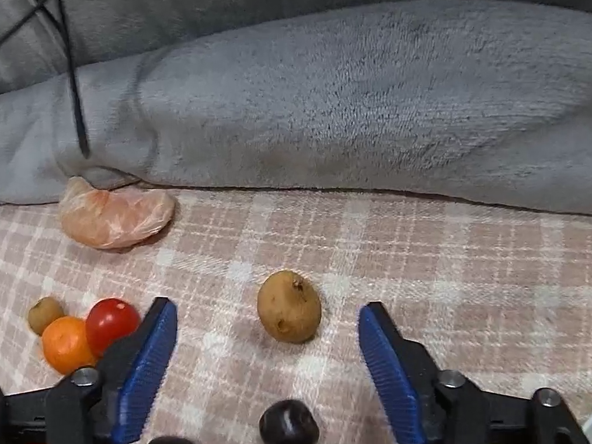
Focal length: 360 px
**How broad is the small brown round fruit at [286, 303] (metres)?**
That'd be about 0.026 metres.

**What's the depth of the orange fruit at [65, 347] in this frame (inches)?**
6.5 inches or so.

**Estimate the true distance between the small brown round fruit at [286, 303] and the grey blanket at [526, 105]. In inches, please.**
~4.9 inches

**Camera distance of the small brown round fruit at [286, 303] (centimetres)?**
Approximately 13.6 centimetres.

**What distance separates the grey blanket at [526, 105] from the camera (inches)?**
4.3 inches.

